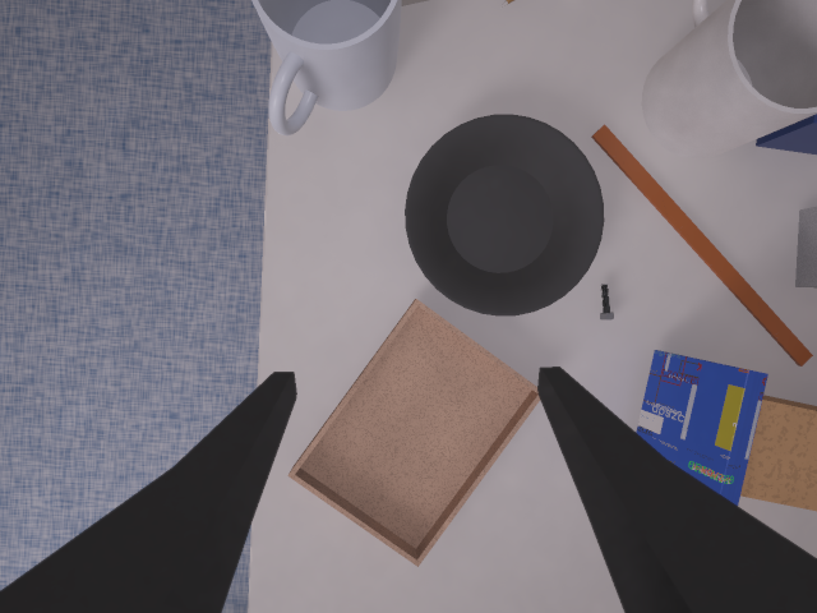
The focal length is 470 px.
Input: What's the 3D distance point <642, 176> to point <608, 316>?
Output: 11.1 cm.
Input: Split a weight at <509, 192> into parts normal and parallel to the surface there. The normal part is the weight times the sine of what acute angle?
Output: 90 deg.
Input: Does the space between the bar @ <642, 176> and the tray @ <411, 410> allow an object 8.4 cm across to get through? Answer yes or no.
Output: Yes.
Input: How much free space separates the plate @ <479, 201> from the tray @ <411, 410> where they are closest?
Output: 1.4 cm.
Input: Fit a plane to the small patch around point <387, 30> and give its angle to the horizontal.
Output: 90 deg.
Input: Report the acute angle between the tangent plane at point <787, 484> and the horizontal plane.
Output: 0 deg.
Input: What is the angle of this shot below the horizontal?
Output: 87 deg.
